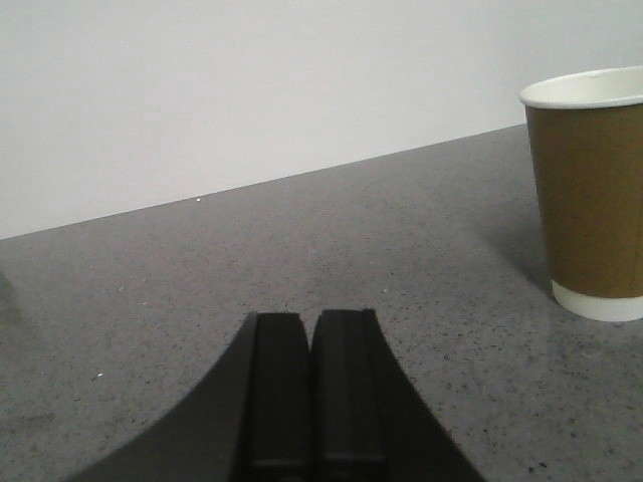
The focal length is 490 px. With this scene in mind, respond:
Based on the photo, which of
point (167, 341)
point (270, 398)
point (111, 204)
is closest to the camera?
point (270, 398)

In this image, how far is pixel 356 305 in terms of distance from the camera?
355 mm

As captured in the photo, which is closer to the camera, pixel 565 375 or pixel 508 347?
pixel 565 375

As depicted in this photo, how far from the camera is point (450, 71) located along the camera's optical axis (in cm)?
69.1

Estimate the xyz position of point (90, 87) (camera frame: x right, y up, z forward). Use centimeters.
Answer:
(-28.3, 17.4, 65.6)

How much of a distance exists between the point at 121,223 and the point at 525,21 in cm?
60.6

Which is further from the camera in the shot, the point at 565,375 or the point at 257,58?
the point at 257,58

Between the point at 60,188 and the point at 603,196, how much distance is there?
0.662 m

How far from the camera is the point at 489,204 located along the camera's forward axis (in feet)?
1.563

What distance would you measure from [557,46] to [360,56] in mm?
274

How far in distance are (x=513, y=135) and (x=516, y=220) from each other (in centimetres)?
28.7

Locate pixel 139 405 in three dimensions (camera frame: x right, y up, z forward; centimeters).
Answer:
(-10.1, -11.0, 30.2)

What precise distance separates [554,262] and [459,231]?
131 mm

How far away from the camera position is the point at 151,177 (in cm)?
70.4

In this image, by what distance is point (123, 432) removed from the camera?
0.282m

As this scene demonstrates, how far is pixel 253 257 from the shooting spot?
0.473m

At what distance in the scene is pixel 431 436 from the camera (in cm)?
7.4

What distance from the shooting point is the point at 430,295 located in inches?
13.75

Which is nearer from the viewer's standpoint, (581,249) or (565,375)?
(565,375)

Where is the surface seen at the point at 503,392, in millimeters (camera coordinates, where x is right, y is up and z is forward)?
(99, -86, 253)

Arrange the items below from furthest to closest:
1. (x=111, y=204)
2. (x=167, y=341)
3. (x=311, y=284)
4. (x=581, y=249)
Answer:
(x=111, y=204), (x=311, y=284), (x=167, y=341), (x=581, y=249)

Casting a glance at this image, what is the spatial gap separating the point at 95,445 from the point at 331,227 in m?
0.290

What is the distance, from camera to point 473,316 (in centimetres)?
31.6
